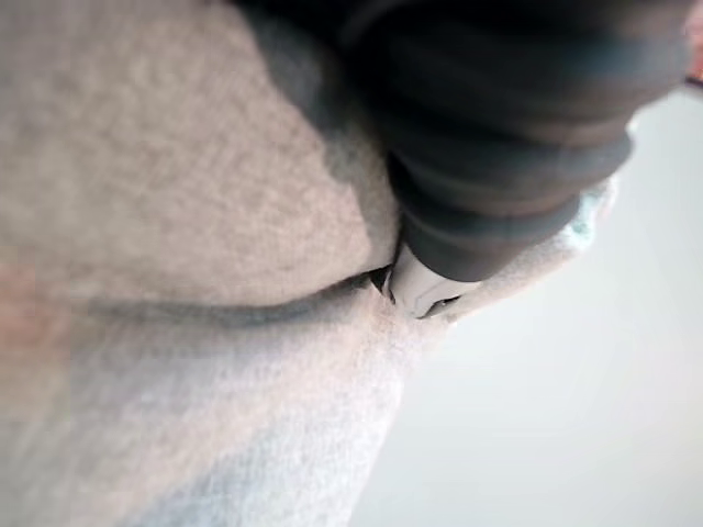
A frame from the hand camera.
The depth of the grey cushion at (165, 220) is 5.7cm.
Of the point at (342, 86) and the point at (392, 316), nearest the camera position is the point at (342, 86).
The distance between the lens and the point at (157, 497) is 6.6cm.
